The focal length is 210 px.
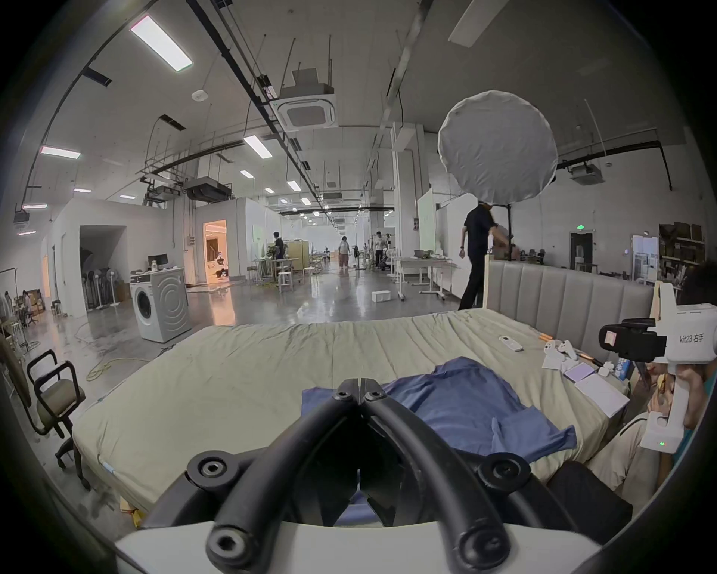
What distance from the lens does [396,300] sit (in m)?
3.799

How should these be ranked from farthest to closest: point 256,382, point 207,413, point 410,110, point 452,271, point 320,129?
point 320,129, point 410,110, point 452,271, point 256,382, point 207,413

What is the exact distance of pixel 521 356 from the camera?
27.01 inches

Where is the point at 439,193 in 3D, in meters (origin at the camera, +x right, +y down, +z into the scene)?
(2.866, -3.356, 6.749)

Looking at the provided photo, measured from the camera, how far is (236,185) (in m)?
6.777

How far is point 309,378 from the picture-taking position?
683 millimetres

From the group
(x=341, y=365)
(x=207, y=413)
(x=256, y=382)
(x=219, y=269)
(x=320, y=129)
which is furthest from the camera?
(x=219, y=269)

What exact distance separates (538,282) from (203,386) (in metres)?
1.575

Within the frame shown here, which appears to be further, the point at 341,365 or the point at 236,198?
the point at 236,198

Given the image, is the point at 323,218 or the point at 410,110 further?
the point at 323,218

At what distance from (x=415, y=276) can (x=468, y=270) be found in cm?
299.3

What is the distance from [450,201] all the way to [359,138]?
16.497 feet

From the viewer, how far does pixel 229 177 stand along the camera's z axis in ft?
20.838

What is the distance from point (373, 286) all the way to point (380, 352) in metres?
4.346

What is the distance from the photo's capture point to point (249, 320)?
2917 mm

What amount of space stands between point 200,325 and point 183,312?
0.415 metres

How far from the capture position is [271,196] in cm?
742.1

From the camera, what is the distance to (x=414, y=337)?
1003mm

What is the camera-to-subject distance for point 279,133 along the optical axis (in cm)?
376.0

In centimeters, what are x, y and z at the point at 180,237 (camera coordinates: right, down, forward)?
(-632.3, -179.6, 565.5)

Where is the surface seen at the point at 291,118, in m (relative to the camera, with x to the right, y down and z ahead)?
(-1.141, -2.852, 2.720)

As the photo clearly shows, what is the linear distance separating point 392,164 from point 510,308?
746.8 cm

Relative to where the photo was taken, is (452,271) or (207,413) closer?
(207,413)
